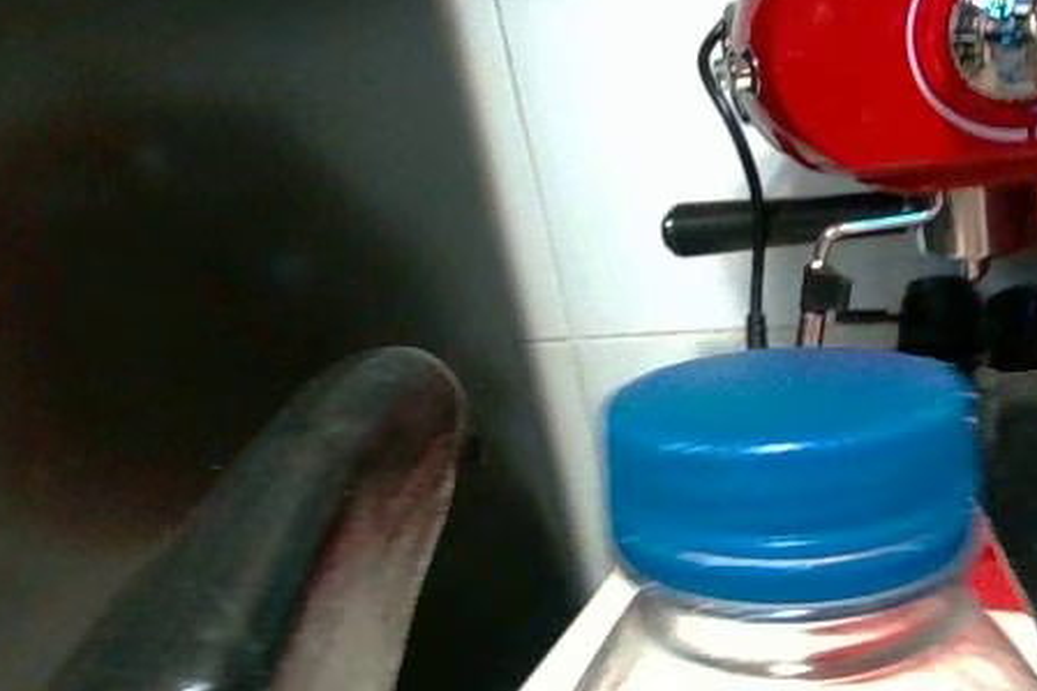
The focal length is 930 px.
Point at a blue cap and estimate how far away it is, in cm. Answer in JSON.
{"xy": [791, 472], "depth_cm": 7.7}
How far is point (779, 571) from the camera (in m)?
0.079
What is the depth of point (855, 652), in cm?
8.2
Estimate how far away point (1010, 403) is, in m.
0.091
